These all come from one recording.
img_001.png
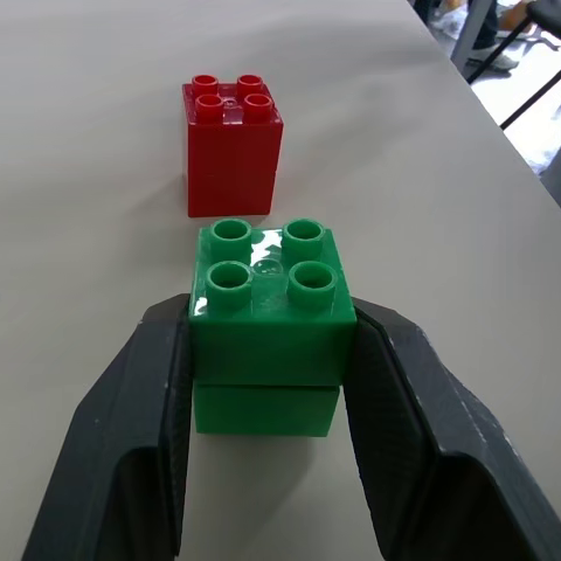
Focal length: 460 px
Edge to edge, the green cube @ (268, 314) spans 31 mm.
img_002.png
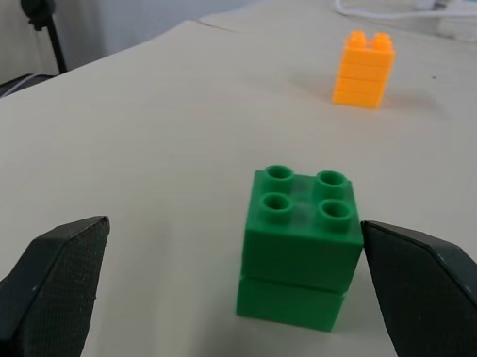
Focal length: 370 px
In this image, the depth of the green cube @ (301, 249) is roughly 97 mm.
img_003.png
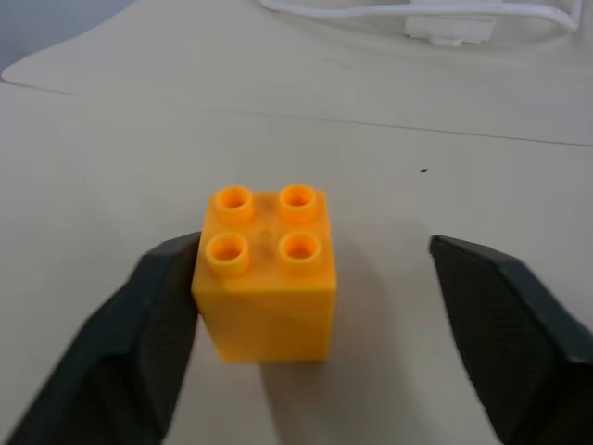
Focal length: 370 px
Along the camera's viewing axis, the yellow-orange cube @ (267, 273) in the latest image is 79 mm out.
